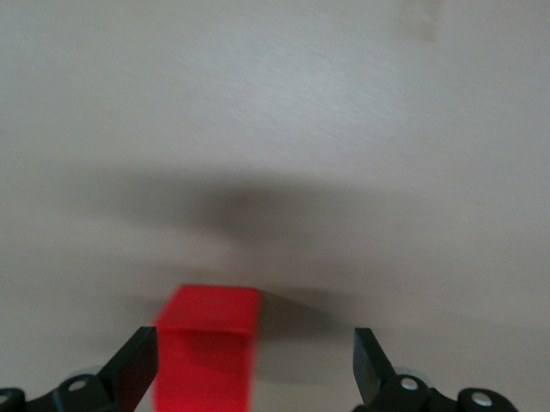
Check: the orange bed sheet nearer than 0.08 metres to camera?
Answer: no orange bed sheet visible
At which pixel can you see a red block, and how far away, in metres?
Answer: x=206, y=348, 0.160 metres
